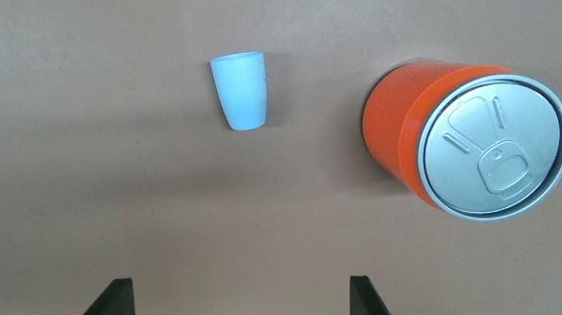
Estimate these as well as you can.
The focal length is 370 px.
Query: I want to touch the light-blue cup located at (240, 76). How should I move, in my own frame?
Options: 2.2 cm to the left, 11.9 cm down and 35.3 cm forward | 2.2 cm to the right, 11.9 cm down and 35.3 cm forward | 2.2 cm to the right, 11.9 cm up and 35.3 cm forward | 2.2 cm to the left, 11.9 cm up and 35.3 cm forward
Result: 2.2 cm to the left, 11.9 cm up and 35.3 cm forward
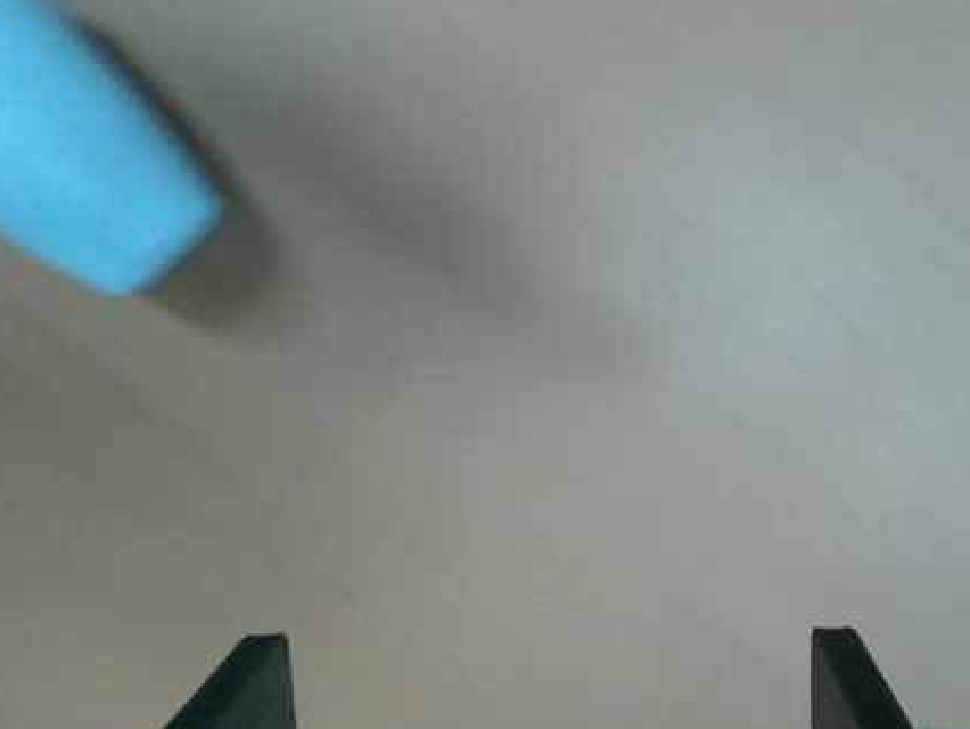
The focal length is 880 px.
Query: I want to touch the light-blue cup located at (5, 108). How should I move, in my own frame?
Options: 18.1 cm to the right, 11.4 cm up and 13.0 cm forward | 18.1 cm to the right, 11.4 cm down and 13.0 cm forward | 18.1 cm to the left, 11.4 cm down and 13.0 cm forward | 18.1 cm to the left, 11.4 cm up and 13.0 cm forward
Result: 18.1 cm to the left, 11.4 cm up and 13.0 cm forward
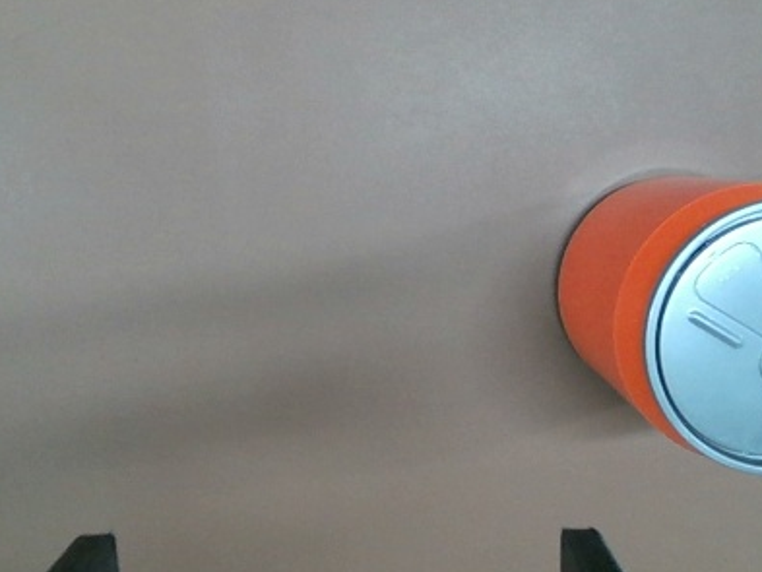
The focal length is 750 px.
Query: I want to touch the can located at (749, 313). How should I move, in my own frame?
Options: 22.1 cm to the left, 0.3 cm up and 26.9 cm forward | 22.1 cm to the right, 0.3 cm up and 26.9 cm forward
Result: 22.1 cm to the right, 0.3 cm up and 26.9 cm forward
